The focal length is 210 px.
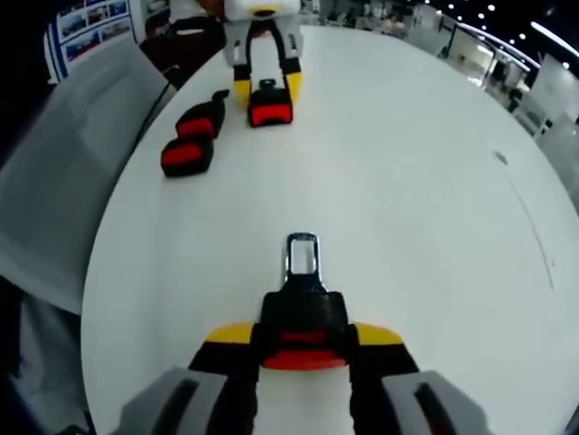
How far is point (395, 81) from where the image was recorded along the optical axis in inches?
14.26

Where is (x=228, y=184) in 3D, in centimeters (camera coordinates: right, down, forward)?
(-5.6, -3.1, 19.1)

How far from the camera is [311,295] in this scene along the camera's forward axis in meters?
0.118

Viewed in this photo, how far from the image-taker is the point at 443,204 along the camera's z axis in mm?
175

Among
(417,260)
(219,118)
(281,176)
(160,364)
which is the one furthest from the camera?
(219,118)

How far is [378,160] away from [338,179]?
0.185 feet

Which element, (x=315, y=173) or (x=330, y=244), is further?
(x=315, y=173)

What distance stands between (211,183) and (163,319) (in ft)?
0.420

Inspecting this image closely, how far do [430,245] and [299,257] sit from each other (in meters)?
0.112

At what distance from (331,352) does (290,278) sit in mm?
54

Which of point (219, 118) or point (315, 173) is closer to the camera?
point (315, 173)

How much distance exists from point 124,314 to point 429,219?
28.0 cm

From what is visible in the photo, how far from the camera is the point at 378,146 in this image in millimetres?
218

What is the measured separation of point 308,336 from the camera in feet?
0.320

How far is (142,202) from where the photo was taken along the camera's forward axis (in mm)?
185

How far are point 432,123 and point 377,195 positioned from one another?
8.49 inches

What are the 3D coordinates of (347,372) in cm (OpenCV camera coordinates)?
(3.6, 9.8, 10.5)

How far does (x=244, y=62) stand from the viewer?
0.676ft

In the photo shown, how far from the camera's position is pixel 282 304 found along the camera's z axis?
0.115 metres

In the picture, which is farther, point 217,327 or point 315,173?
point 315,173

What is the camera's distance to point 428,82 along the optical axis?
40.1cm

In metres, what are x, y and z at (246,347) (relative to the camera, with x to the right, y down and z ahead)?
(-0.018, 0.054, 0.076)

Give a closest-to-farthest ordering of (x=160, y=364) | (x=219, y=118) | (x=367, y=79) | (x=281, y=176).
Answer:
(x=160, y=364)
(x=281, y=176)
(x=219, y=118)
(x=367, y=79)
